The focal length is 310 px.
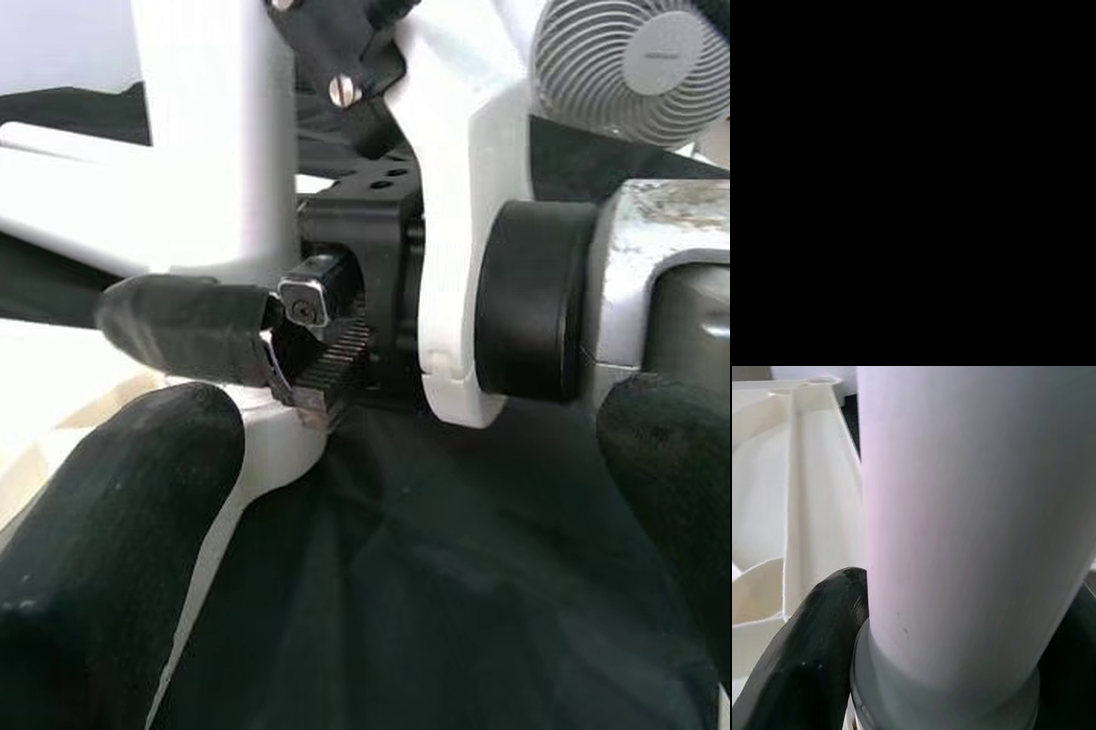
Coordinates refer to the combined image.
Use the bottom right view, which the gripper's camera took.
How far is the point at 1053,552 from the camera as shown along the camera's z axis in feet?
0.165

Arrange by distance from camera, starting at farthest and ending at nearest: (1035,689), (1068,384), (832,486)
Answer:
(832,486), (1035,689), (1068,384)

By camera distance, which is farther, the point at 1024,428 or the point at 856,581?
the point at 856,581

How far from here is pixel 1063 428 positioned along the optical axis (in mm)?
39

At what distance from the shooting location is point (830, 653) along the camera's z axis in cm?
5.7

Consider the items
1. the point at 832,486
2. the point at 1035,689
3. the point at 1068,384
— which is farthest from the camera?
the point at 832,486

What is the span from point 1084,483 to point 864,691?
2.11 inches

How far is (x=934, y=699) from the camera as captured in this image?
2.24 inches

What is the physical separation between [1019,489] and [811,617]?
0.153 ft

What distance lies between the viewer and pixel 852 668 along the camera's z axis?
6.4 centimetres

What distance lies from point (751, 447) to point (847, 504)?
189 millimetres

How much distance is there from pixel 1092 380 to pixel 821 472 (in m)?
0.272

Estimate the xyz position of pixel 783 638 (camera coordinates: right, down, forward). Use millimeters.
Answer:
(-25, 18, 59)

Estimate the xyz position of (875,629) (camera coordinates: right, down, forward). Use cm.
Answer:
(-0.8, 1.6, 6.1)

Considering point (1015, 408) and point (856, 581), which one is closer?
point (1015, 408)

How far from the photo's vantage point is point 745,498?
0.812ft

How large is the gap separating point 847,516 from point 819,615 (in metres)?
0.167

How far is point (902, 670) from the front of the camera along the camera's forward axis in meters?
0.057

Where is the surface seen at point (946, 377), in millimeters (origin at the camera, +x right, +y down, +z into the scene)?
(4, -21, 37)

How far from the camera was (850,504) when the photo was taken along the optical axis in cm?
23.6

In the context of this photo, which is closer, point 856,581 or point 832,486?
point 856,581

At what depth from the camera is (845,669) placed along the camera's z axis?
0.203 ft

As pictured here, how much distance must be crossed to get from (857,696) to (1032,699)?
0.035m
